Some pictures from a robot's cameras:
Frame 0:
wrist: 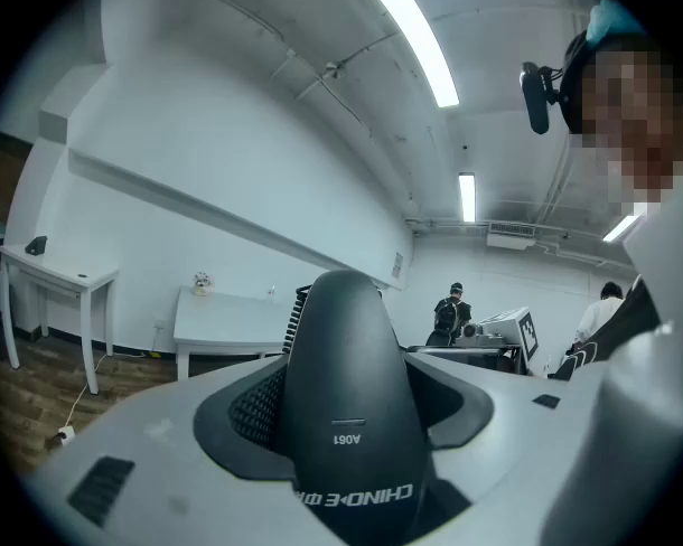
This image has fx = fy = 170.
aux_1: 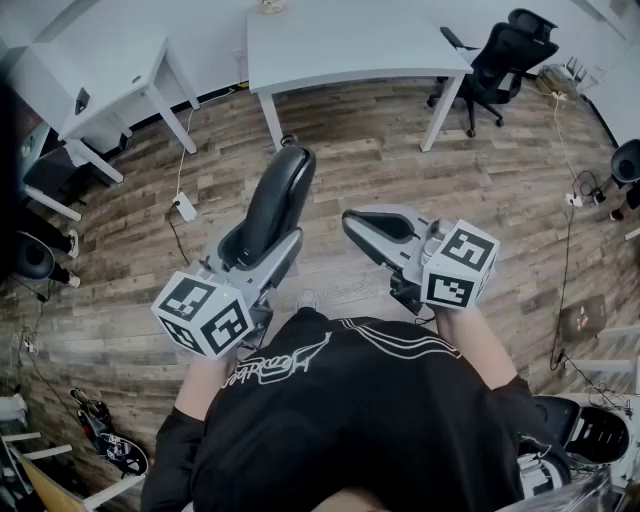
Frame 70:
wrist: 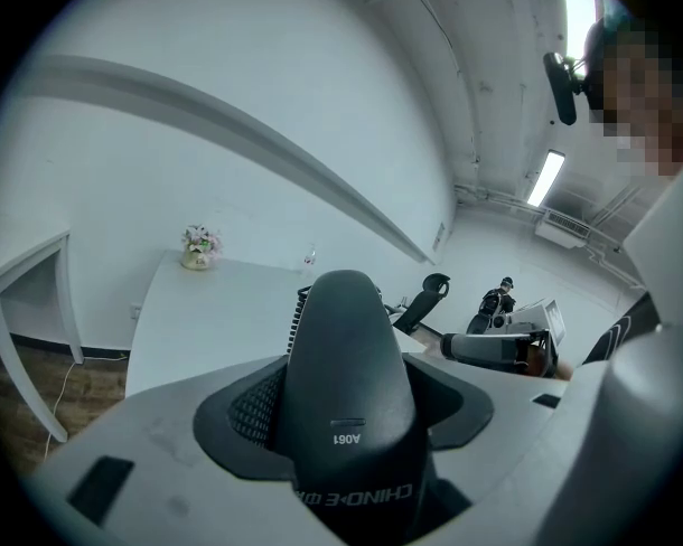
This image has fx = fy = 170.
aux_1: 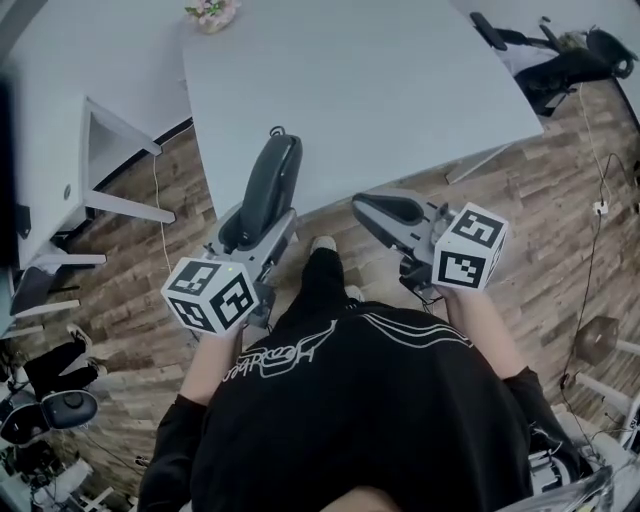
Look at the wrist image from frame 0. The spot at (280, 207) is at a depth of 1.63 m.
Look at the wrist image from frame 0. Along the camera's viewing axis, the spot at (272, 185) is 1.53 m out.
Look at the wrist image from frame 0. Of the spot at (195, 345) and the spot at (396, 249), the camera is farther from the spot at (396, 249).
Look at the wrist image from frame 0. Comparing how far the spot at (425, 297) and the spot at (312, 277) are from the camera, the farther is the spot at (425, 297).
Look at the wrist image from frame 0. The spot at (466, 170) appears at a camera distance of 2.08 m.
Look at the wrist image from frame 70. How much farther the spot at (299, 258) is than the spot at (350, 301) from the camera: 1.15 m.
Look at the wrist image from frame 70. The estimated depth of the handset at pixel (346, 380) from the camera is 0.07 m.
